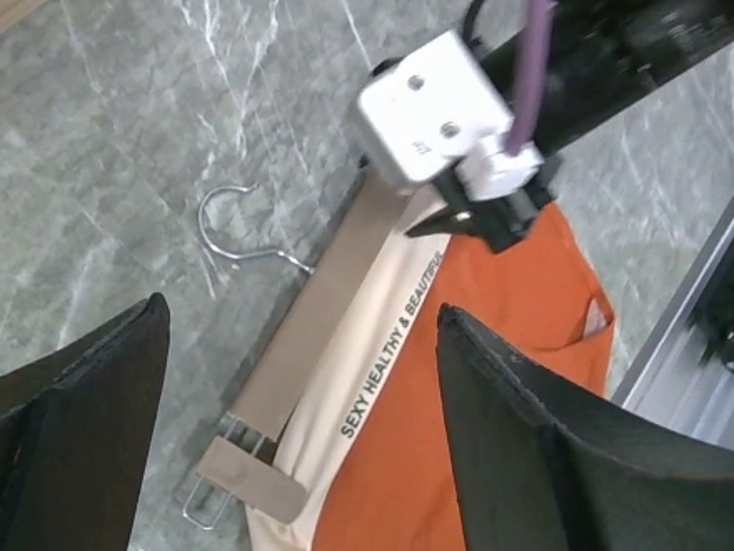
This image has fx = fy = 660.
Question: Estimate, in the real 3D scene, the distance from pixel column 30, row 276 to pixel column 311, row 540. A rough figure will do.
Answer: The direct distance between pixel column 30, row 276 and pixel column 311, row 540 works out to 20 centimetres.

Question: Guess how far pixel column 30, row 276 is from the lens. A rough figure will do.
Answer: In this image, the depth of pixel column 30, row 276 is roughly 32 centimetres.

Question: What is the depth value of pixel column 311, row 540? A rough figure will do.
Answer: The estimated depth of pixel column 311, row 540 from the camera is 35 centimetres.

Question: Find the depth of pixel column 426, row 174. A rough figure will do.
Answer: Pixel column 426, row 174 appears at a camera distance of 22 centimetres.

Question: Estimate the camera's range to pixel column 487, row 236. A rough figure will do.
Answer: The range from the camera to pixel column 487, row 236 is 28 centimetres.

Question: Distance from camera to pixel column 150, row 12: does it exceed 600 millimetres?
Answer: no

